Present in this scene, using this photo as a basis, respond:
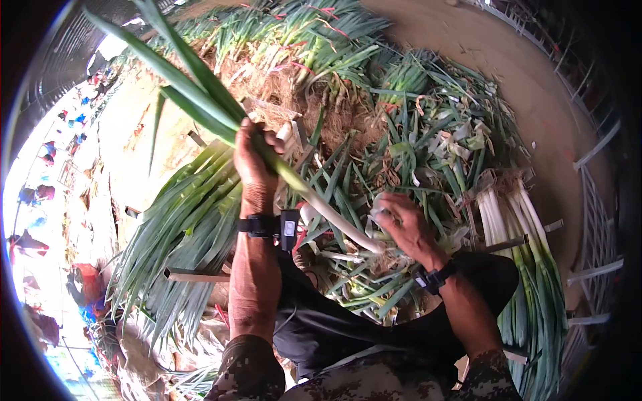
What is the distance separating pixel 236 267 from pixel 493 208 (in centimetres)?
77.6

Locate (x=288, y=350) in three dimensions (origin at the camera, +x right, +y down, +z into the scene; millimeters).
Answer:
(-62, 321, 347)

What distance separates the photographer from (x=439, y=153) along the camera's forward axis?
2.566 ft

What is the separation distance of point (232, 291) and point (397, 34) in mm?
2246

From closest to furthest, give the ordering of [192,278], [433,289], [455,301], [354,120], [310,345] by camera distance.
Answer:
[455,301] < [433,289] < [310,345] < [192,278] < [354,120]

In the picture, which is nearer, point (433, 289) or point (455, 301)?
point (455, 301)

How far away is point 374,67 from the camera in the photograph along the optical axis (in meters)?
1.074

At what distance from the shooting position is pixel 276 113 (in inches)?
27.52

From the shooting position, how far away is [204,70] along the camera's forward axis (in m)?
0.272

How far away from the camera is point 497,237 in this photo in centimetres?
48.4

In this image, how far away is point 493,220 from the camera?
0.516 metres

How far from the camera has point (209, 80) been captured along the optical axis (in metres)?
0.281

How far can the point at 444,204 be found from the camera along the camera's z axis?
75.7cm

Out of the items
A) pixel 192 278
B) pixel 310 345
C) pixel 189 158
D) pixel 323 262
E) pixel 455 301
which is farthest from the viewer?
pixel 189 158

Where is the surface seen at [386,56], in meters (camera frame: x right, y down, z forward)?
(0.491, -1.024, 1.148)

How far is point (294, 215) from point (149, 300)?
0.585m

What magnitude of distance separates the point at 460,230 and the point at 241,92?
57.79 inches

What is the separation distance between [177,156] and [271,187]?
1.252 metres

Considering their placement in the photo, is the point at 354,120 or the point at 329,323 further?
the point at 354,120

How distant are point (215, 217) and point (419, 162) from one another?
838mm

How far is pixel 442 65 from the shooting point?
1.105 metres

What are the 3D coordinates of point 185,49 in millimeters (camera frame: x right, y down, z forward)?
(-246, -278, 241)

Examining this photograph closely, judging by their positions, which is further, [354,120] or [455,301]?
[354,120]
